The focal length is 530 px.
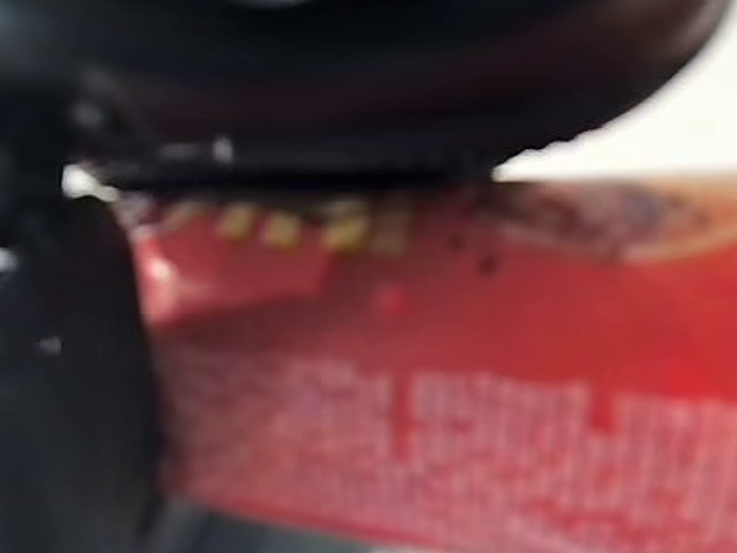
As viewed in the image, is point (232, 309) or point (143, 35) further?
point (232, 309)

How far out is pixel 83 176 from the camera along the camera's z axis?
6.2cm

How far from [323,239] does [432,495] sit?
0.04 m

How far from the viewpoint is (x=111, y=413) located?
0.192ft

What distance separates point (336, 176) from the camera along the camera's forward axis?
0.07m

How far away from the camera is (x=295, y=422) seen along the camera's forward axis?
66 mm

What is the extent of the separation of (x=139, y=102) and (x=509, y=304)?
4.5 centimetres

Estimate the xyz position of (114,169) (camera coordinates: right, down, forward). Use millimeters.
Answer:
(-29, -12, 59)

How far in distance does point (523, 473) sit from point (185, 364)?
0.04m

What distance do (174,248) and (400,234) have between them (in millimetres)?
31

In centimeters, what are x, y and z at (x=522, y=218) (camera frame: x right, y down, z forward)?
(1.9, -0.7, 6.8)

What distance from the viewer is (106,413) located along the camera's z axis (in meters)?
0.06

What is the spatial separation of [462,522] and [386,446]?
0.046ft

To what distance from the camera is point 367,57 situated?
0.158ft

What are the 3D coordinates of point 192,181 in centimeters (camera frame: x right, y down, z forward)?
(-2.4, -1.3, 6.9)

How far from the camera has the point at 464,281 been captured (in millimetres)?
65

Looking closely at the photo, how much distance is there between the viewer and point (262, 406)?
66 millimetres

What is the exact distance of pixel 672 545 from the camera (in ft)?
0.21

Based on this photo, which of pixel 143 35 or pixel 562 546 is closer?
pixel 143 35
